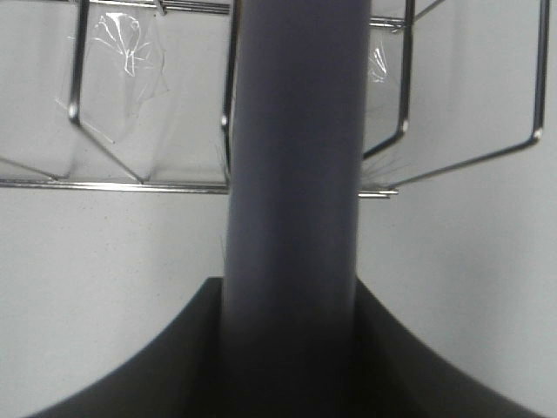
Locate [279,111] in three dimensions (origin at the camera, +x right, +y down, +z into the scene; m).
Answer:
(0.000, -0.017, 0.092)

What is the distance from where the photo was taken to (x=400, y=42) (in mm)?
219

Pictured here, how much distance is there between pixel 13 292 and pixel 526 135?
25.7 centimetres

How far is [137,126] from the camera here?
201 mm

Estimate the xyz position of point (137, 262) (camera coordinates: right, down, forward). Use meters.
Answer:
(-0.064, 0.031, 0.199)

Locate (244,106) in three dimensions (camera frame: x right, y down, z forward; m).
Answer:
(-0.007, -0.019, 0.097)

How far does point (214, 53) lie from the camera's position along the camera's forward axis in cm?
20.5

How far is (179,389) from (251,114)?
0.056m

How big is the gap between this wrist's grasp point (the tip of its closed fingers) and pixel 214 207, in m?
0.092

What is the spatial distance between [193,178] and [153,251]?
0.124 ft

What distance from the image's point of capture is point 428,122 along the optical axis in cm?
22.0

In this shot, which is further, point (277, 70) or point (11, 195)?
point (11, 195)

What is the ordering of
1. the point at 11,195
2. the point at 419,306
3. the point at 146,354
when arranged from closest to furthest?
the point at 146,354 < the point at 11,195 < the point at 419,306

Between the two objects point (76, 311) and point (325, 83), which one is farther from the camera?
point (76, 311)

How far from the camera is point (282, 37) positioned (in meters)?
0.094

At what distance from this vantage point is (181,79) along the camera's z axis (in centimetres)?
20.3

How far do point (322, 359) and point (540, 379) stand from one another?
0.191 metres

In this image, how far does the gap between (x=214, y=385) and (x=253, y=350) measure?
1.5 cm

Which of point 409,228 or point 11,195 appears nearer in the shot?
point 11,195

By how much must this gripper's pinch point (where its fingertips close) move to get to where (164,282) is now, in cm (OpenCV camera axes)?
(-5.2, 0.9, 8.0)

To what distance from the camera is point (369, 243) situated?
0.701 ft

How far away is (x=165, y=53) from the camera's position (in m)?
0.202

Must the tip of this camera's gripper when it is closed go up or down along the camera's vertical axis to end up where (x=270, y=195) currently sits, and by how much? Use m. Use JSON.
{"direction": "up", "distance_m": 0.031}

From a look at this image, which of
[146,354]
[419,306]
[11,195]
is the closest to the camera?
[146,354]

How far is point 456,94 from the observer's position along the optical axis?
222mm

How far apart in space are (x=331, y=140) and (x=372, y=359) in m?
0.044

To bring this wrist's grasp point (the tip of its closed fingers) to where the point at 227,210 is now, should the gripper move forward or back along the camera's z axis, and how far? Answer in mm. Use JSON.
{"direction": "forward", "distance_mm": 84}
